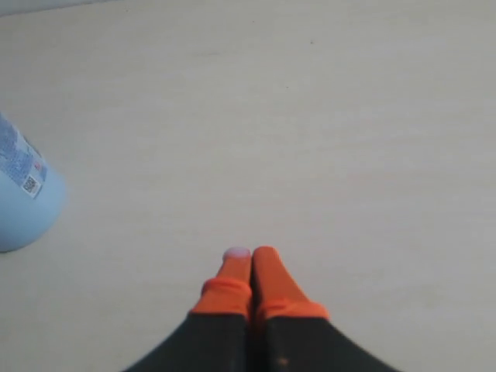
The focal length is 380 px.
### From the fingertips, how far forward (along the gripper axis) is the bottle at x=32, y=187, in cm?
It's 17.6 cm.

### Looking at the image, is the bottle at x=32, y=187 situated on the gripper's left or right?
Left for the bottle at x=32, y=187.

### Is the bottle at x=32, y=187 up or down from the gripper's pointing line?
The gripper should go down.

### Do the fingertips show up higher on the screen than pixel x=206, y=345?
Yes.

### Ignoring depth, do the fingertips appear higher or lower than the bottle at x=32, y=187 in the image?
In the image, the fingertips appear lower than the bottle at x=32, y=187.

